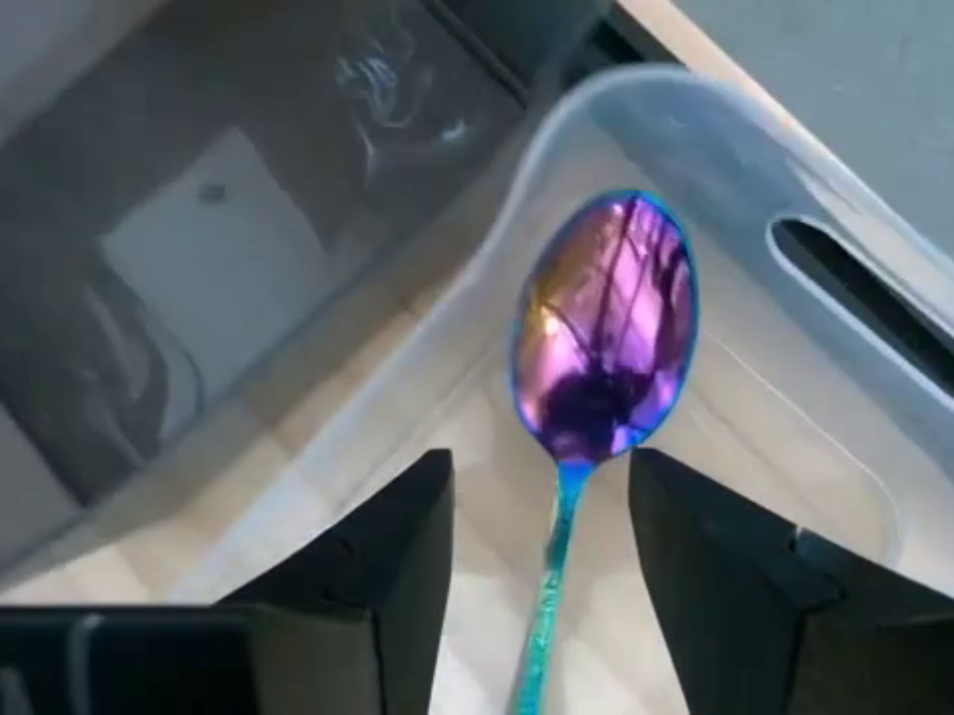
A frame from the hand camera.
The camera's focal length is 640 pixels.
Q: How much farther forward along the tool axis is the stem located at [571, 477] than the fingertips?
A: 3.8 centimeters
